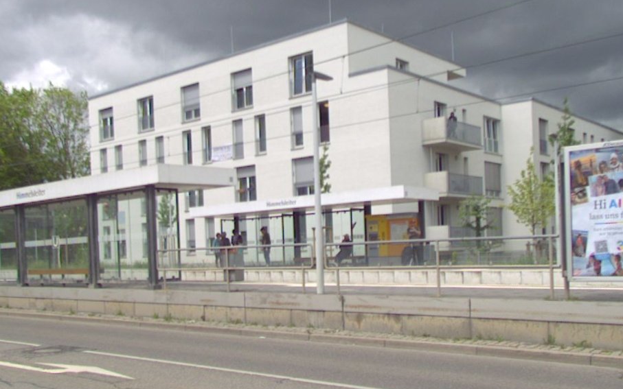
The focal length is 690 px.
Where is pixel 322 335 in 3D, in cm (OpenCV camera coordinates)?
(18, 234, 1158)

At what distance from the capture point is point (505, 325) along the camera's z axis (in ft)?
33.6

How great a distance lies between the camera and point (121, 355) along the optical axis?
9.81 m

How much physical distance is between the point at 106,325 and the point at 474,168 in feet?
114

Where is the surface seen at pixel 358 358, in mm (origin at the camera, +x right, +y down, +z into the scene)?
(633, 2185, 9272)

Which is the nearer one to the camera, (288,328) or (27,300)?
(288,328)

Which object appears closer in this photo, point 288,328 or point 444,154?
point 288,328

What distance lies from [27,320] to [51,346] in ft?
20.0

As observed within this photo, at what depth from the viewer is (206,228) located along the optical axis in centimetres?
4620

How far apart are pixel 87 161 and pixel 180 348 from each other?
60.4 metres

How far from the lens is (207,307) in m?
14.2

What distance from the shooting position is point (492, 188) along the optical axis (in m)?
48.2

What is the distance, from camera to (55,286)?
17698 mm

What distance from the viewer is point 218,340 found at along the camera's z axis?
37.4 feet

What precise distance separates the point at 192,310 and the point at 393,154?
24737 mm

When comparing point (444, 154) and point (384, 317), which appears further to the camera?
point (444, 154)

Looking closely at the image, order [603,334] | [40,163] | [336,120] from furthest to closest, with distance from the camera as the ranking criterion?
[40,163], [336,120], [603,334]

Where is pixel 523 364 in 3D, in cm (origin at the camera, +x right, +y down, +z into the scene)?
(269, 212, 876)

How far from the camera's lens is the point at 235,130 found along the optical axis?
45033 mm

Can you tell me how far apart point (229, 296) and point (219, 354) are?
12.8 feet

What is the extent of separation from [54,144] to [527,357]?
201ft

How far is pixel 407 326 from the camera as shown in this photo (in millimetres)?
11232

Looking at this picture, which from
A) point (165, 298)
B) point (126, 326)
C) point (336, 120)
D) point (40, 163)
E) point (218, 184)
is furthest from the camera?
point (40, 163)
